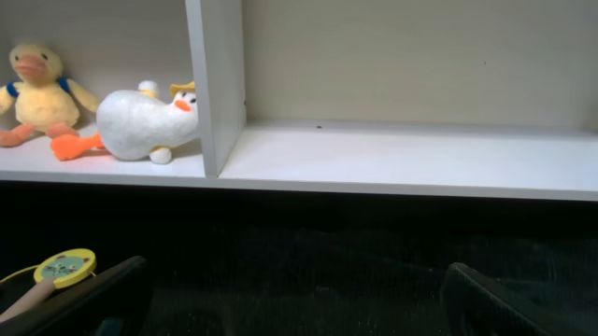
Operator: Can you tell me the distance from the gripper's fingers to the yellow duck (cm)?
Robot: 42.9 centimeters.
